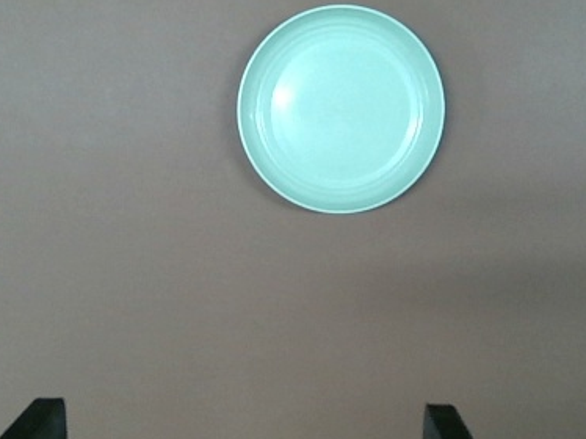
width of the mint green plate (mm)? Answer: roughly 198 mm
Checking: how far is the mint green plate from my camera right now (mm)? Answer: It's 603 mm away.
